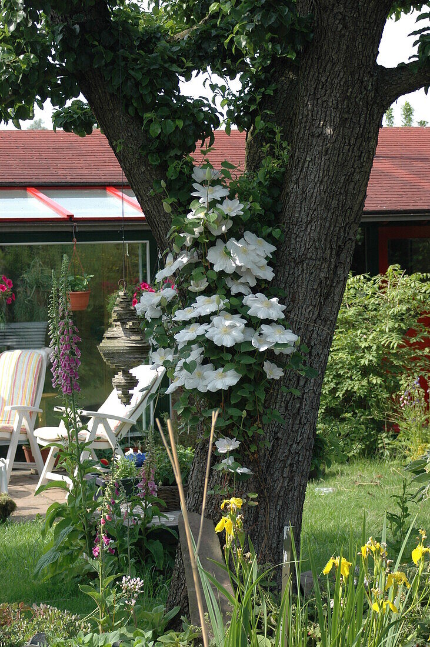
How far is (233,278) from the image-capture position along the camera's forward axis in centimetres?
536

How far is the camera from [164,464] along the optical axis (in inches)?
382

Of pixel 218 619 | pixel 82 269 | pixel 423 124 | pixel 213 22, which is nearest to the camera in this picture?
pixel 218 619

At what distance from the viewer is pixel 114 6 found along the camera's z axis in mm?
6371

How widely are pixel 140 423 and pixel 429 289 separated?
3.48m

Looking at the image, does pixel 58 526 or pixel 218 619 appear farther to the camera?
pixel 58 526

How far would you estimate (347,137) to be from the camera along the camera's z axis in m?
5.40

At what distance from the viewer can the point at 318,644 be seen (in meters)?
4.17

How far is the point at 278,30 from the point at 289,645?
2.39 m

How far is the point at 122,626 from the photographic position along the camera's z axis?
5004mm

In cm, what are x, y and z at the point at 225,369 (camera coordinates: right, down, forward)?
(4, 17, 507)

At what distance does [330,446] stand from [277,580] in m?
4.46

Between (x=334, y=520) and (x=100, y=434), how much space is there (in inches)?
117

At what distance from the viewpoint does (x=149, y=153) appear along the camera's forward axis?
5.74 m

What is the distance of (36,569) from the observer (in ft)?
22.3

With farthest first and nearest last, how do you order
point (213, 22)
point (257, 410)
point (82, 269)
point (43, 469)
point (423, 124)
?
1. point (423, 124)
2. point (82, 269)
3. point (43, 469)
4. point (213, 22)
5. point (257, 410)

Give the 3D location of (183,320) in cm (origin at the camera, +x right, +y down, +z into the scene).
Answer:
(-13, -1, 561)

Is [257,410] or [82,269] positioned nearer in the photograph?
[257,410]

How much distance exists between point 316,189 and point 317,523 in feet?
15.2

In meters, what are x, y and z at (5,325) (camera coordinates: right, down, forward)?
(-2.31, 0.02, 14.96)

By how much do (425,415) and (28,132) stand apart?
9293 millimetres

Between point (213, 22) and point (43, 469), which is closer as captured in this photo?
point (213, 22)

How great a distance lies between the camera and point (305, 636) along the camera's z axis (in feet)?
12.0
